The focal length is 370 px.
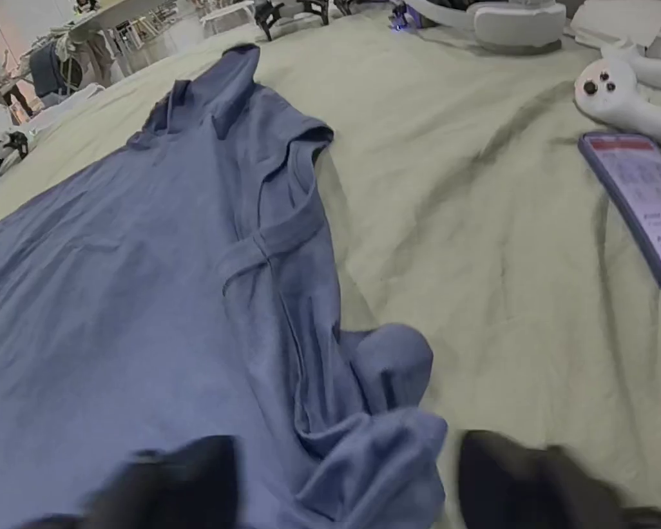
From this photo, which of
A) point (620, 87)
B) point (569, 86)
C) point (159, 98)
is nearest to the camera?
point (620, 87)

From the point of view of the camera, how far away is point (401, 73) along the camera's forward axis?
0.395m

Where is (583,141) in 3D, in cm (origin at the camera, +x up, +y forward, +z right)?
(10.5, 24.6, 20.9)

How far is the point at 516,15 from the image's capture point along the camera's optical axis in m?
0.342

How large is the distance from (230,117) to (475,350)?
35.5cm

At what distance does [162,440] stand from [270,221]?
0.165 metres

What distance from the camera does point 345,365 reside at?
16.7 centimetres

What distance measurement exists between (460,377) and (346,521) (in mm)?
83

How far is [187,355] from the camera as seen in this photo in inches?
8.12

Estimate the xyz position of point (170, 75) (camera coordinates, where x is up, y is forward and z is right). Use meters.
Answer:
(0.416, 0.695, -0.357)

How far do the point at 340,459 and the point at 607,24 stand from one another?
2.029 ft

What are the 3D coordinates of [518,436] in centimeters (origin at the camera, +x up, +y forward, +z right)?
(-7.5, 13.3, 8.1)

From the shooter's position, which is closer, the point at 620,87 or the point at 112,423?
the point at 112,423

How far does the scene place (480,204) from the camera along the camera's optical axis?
0.230 m

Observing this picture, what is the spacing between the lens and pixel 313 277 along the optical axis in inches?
8.31

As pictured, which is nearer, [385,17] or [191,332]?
[191,332]

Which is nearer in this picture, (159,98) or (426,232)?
(426,232)

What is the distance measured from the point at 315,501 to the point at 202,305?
0.476 feet

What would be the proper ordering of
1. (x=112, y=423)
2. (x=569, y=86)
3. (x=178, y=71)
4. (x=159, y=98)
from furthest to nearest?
1. (x=178, y=71)
2. (x=159, y=98)
3. (x=569, y=86)
4. (x=112, y=423)

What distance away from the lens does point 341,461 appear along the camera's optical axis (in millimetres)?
130

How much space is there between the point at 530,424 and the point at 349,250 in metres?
0.146

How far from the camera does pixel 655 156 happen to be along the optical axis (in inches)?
8.52

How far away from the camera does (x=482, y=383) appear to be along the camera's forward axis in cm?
15.5
